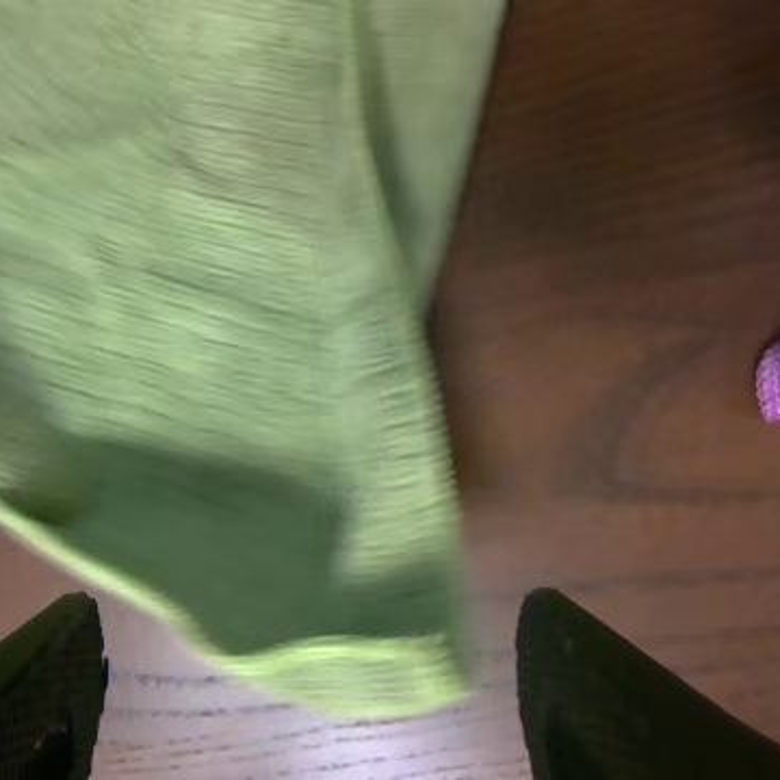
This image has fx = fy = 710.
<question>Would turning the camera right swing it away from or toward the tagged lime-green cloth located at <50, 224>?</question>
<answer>away from</answer>
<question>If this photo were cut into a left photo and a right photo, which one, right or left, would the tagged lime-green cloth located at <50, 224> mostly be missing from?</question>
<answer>right</answer>
